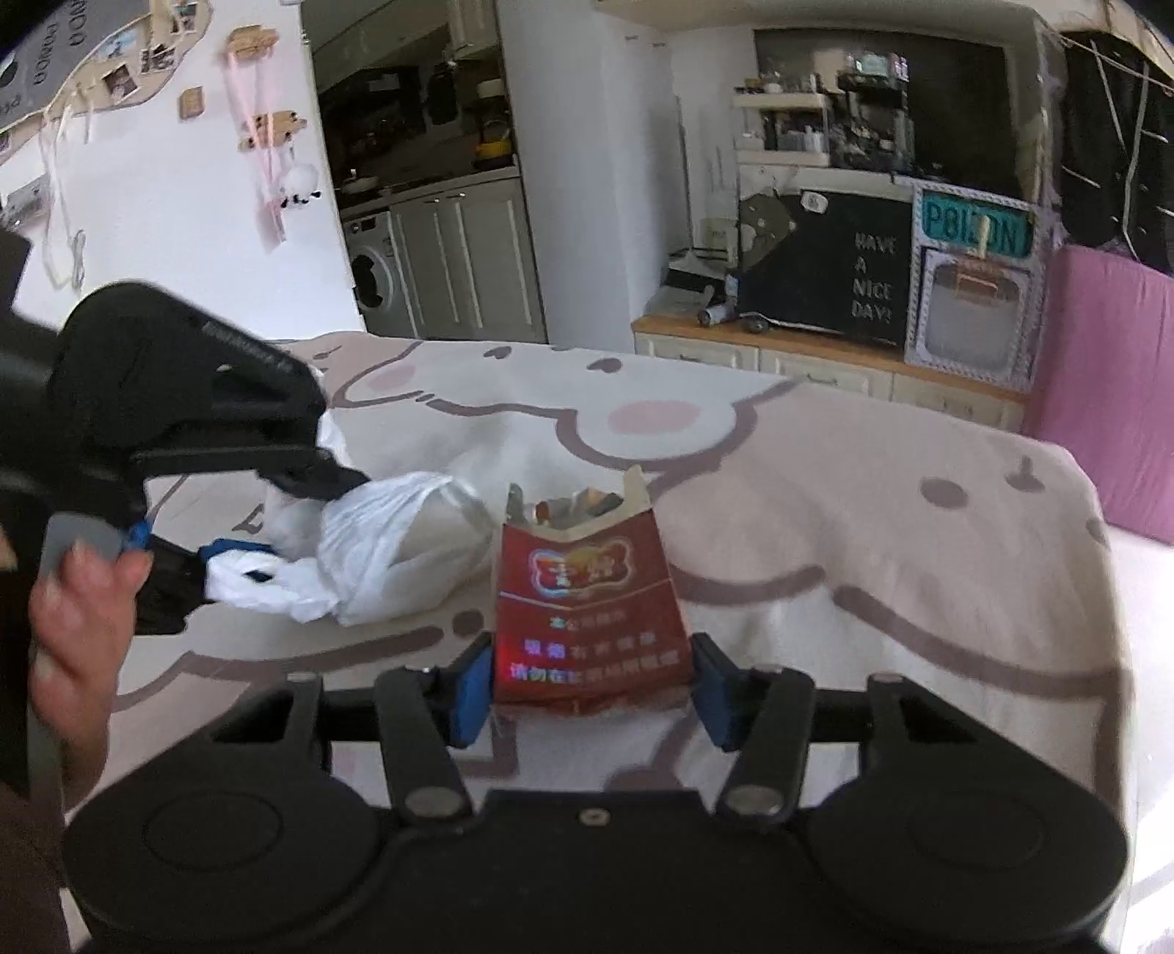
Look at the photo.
To place the black sign board at (x=828, y=272) at the bed cover at (x=880, y=529), would a person move it down or up in the picture? down
Imagine someone sliding the bed cover at (x=880, y=529) over to the washing machine at (x=374, y=272). Right or left, in the image? left
Suppose the bed cover at (x=880, y=529) doesn't move. Would the black sign board at (x=828, y=272) have to travel farther from the camera or closer to the camera to reach it? closer
Is the red cigarette pack too wide to fit between the fingers when they open to 0.9 inches? (yes/no) yes
left or right: which way does the red cigarette pack go to reach the wood-topped low cabinet at (x=821, y=342)? right
to bring the wood-topped low cabinet at (x=821, y=342) to the washing machine at (x=374, y=272), closer to camera or farther from camera? farther
